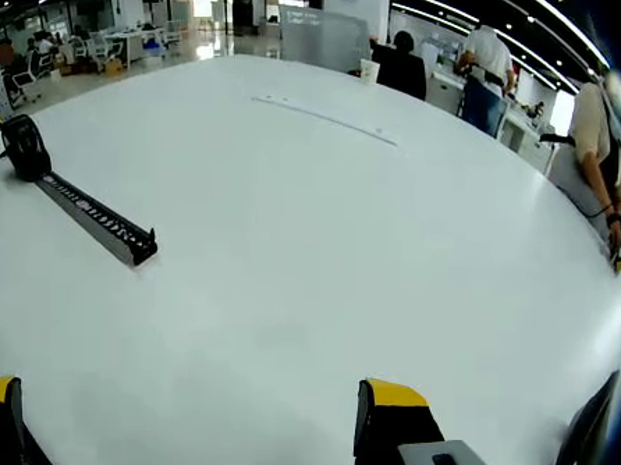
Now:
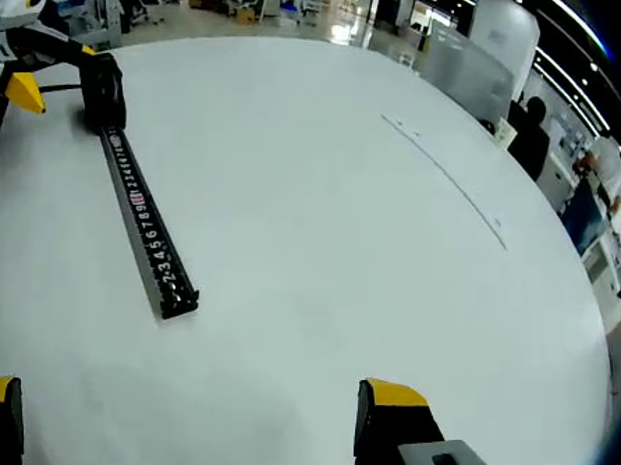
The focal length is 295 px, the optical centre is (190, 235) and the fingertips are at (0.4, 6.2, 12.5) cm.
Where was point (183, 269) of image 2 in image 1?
[152, 237]
